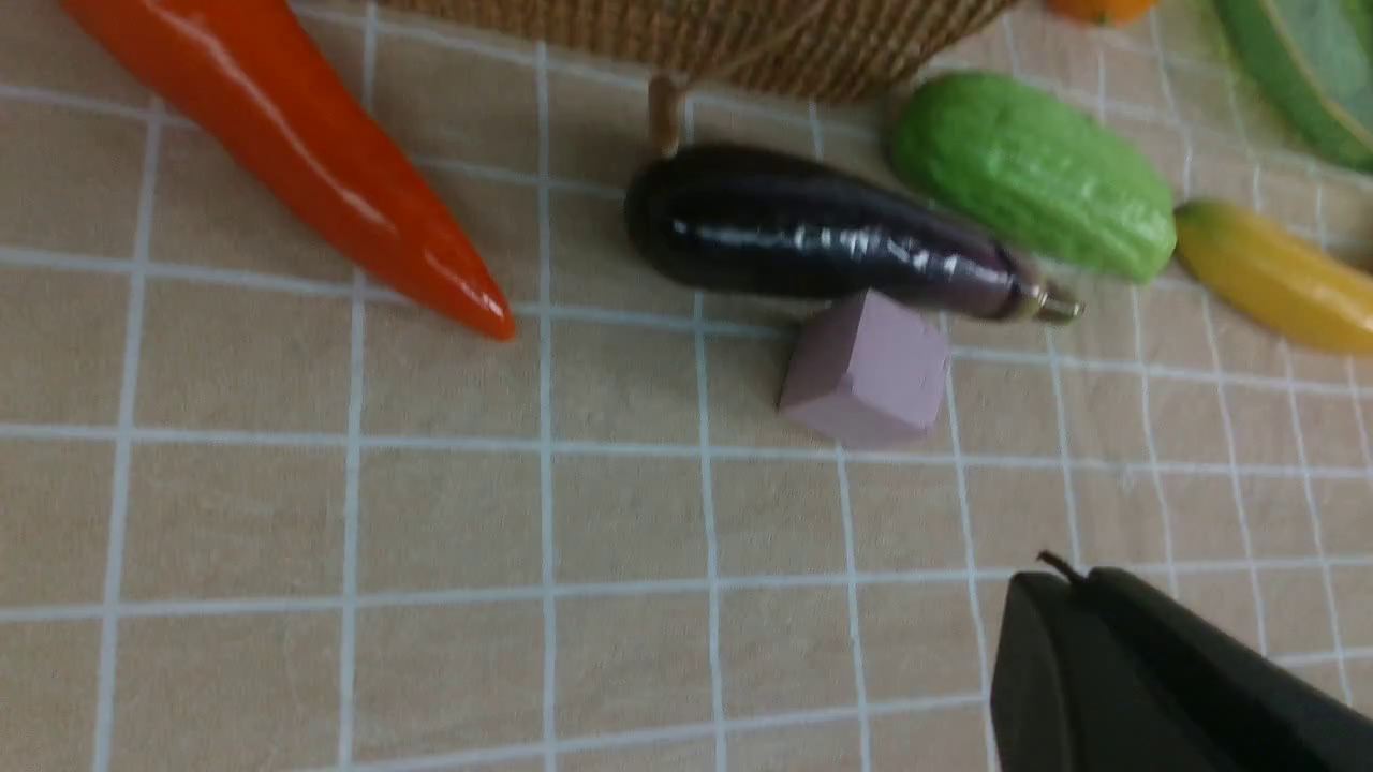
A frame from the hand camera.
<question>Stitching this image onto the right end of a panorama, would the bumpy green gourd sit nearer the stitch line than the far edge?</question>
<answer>No.</answer>
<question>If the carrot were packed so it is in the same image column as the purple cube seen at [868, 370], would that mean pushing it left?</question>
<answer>No.</answer>
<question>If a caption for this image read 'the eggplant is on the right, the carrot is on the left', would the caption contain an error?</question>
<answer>No.</answer>
